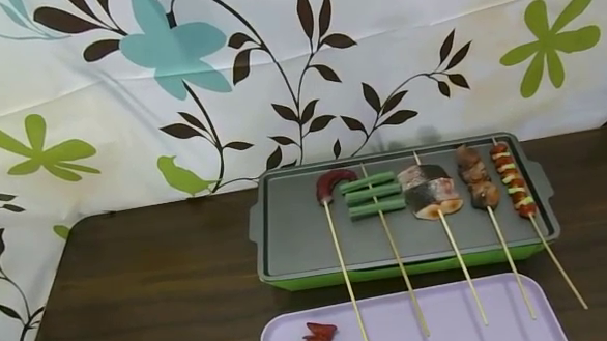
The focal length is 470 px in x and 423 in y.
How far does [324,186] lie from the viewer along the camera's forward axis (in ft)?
1.810

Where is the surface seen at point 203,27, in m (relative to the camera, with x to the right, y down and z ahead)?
(-0.090, -0.142, 0.459)

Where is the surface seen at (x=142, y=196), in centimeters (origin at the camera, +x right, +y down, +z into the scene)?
(-22.6, 4.3, 68.1)

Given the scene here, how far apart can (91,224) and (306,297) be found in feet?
1.233

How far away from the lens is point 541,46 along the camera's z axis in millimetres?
511

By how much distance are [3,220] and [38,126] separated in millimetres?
149

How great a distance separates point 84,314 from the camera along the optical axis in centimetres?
59.0

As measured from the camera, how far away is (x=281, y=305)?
1.759ft

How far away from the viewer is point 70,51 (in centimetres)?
48.8

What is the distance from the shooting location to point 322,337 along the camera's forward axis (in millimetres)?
475

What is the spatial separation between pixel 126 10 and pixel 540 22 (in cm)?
39.4

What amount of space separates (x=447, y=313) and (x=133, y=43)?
433mm

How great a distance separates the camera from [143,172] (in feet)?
2.081

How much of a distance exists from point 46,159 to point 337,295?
0.377 meters

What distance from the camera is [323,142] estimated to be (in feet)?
1.993

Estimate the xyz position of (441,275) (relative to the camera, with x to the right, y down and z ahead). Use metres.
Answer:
(0.150, 0.127, 0.498)

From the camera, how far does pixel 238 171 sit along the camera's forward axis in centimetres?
63.3
